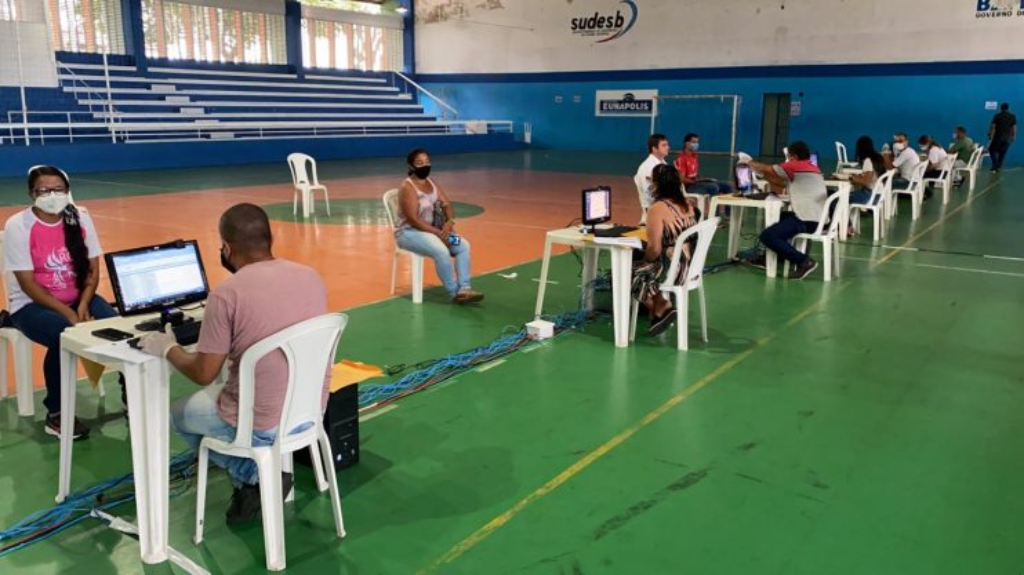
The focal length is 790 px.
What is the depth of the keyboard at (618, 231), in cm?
579.3
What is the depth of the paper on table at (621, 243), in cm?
544.9
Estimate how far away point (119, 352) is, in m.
2.928
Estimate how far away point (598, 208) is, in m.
6.227
